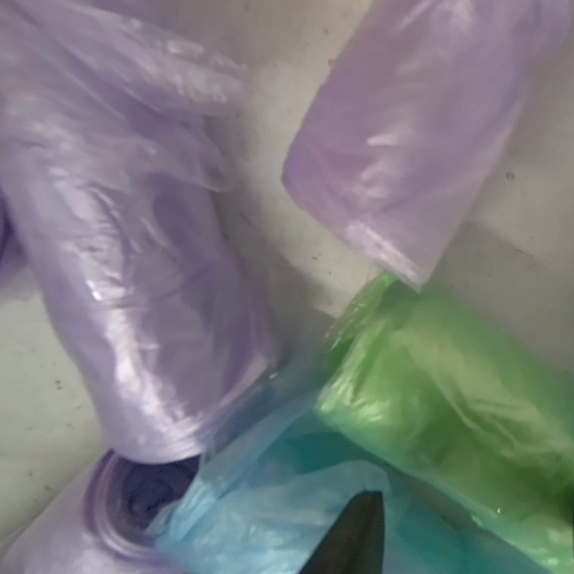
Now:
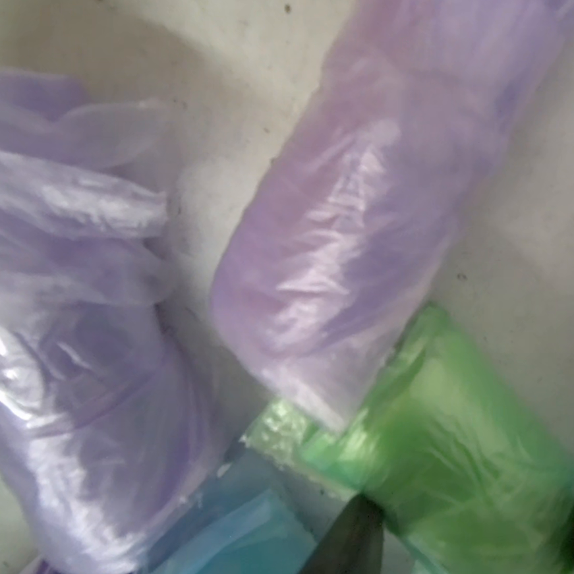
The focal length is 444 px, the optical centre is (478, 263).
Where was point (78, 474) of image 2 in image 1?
[154, 347]
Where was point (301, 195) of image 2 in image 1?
[389, 52]
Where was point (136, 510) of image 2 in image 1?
[205, 390]
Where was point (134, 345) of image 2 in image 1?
[204, 230]
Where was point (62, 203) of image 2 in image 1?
[152, 69]
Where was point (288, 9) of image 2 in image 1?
out of view
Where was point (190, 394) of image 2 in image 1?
[249, 291]
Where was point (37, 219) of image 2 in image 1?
[128, 84]
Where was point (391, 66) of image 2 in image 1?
out of view
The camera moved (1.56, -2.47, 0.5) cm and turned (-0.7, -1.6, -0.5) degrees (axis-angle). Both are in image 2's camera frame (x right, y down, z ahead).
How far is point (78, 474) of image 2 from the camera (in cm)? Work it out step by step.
Same point in image 1: (154, 347)
Lens distortion: small, but non-square pixels can throw off triangulation
Depth ≈ 9.0 cm
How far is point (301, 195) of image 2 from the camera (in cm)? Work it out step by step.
Same point in image 1: (389, 52)
Lens distortion: small, but non-square pixels can throw off triangulation
Depth ≈ 7.1 cm
